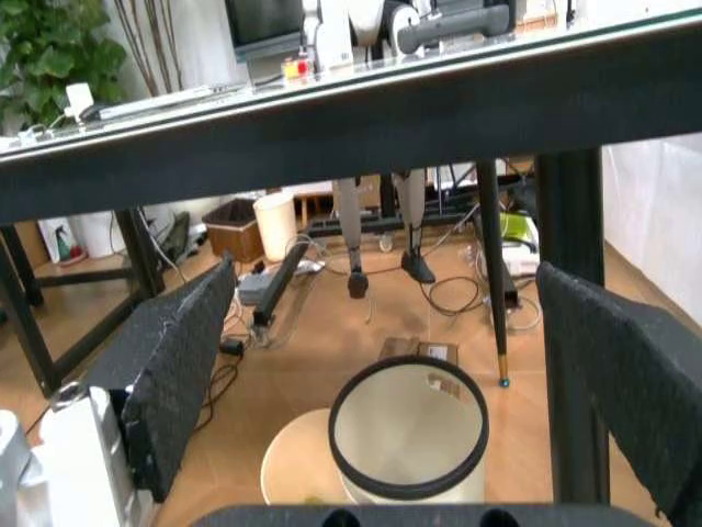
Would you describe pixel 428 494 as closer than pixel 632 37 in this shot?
No

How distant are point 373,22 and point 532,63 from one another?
0.95 meters

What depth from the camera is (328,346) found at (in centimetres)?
143.0

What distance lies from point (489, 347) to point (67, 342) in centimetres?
204.6

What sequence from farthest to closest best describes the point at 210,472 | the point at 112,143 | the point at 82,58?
the point at 82,58
the point at 210,472
the point at 112,143

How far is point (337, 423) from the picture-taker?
0.52 meters

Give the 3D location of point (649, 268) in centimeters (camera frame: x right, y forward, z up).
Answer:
(106.4, 124.3, -1.4)

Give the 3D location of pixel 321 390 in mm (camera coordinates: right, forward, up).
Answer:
(-94, 1244, -332)

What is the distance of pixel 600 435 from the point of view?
0.32 meters

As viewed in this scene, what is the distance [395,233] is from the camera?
2.10 metres

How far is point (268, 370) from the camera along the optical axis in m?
1.37

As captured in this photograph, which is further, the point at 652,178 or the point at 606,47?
the point at 652,178

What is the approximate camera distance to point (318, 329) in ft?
5.03

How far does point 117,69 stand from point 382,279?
232.8 centimetres

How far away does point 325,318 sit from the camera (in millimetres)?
1586

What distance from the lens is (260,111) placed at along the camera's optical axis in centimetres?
21.9

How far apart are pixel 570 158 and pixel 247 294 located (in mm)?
1664

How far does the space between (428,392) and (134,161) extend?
19.68 inches

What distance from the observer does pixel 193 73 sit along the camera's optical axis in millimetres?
2679

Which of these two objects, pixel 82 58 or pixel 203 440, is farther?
pixel 82 58

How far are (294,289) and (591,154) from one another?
1659 millimetres

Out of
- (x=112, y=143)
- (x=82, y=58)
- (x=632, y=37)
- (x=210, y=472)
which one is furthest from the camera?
(x=82, y=58)

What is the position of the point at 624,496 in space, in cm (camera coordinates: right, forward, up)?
(63.7, 81.1, -40.4)
